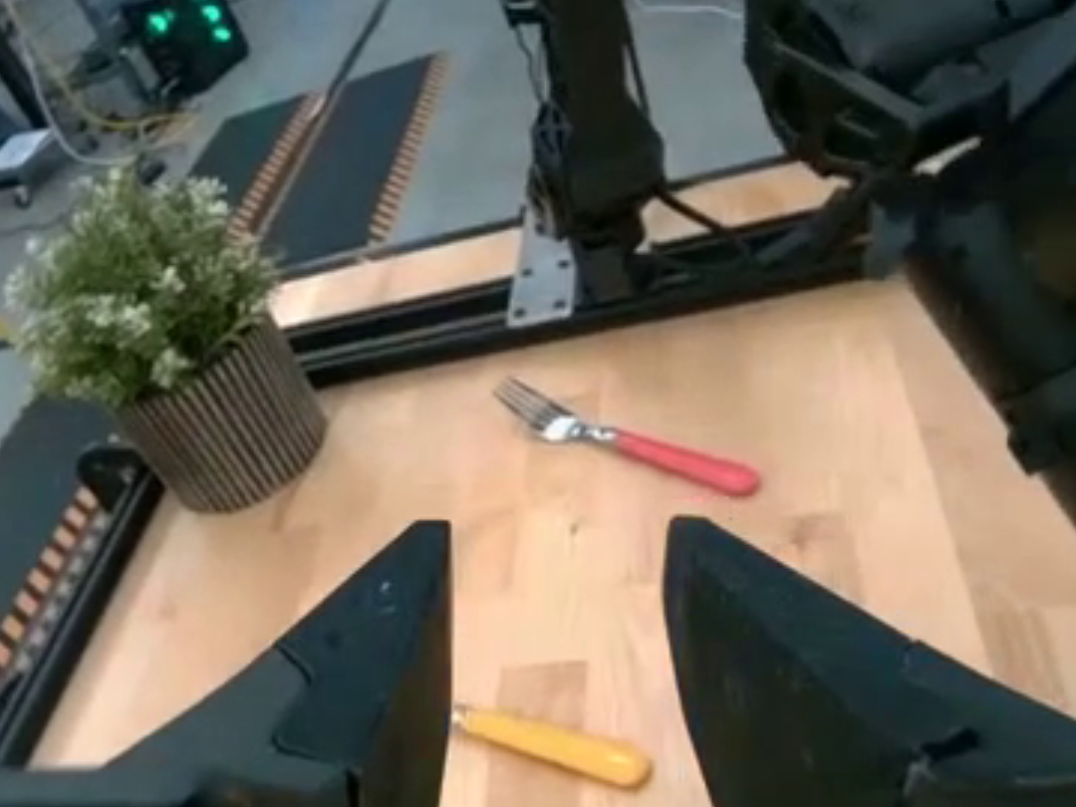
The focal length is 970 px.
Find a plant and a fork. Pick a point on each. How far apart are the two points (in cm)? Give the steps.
Plant: at (138, 294), depth ≈ 59.5 cm
Fork: at (557, 422), depth ≈ 64.3 cm
Offset across the image ≈ 27.3 cm
Depth offset = 64.3 - 59.5 = 4.8 cm
Total distance = √(offset across the image² + depth offset²) = √(27.3² + 4.8²) = 27.7 cm
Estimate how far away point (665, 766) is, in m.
0.444
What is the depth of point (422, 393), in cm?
73.2
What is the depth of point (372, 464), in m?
0.687
